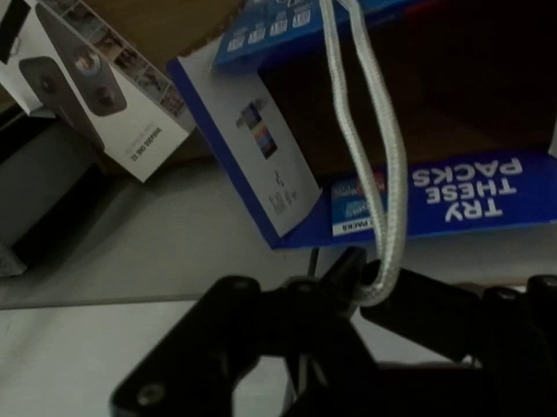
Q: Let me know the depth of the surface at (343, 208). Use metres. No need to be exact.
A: 0.35 m
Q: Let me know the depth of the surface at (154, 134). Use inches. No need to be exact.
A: 20 in
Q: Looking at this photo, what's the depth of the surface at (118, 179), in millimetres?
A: 653 mm
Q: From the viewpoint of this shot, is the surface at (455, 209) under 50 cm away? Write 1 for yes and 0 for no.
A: 1
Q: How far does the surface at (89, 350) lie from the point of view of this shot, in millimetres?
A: 397 mm
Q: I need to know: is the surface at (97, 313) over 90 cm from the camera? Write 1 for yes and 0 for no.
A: 0
